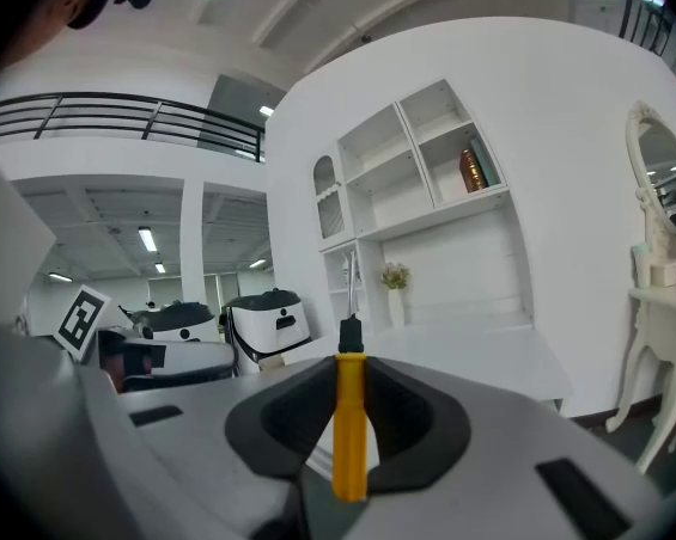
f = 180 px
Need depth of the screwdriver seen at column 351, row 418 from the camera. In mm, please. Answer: 98
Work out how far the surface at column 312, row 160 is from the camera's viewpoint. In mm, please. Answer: 1102
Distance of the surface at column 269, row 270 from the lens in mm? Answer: 6864
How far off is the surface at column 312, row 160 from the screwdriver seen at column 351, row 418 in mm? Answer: 1318
